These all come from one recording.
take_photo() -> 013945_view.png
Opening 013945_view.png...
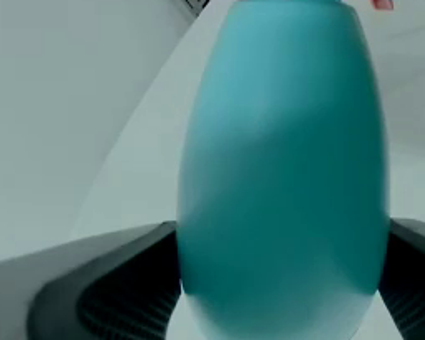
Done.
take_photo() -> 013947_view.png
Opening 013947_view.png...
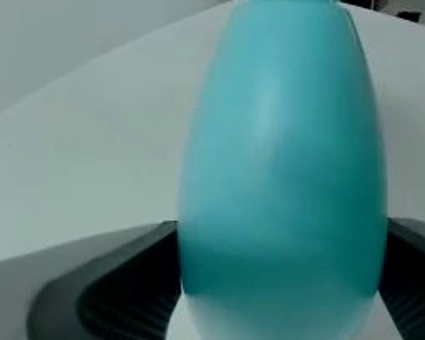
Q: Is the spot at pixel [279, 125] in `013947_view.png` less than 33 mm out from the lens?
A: no
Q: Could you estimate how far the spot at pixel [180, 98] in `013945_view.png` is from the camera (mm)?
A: Maybe 442 mm.
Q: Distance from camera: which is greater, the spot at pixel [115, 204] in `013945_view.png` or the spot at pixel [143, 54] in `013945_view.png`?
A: I think the spot at pixel [143, 54] in `013945_view.png`.
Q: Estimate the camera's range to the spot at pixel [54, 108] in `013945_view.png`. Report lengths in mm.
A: Its depth is about 964 mm.
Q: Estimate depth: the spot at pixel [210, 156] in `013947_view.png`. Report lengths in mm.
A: Close to 65 mm.
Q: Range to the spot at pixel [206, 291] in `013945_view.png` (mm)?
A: Roughly 75 mm.
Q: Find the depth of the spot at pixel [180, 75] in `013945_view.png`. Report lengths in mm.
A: Looks like 473 mm.
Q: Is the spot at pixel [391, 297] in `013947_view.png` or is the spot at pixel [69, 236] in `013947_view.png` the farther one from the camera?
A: It's the spot at pixel [69, 236] in `013947_view.png`.
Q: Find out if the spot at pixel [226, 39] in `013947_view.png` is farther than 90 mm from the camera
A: no
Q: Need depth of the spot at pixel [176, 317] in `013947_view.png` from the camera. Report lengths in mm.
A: Depth: 151 mm.
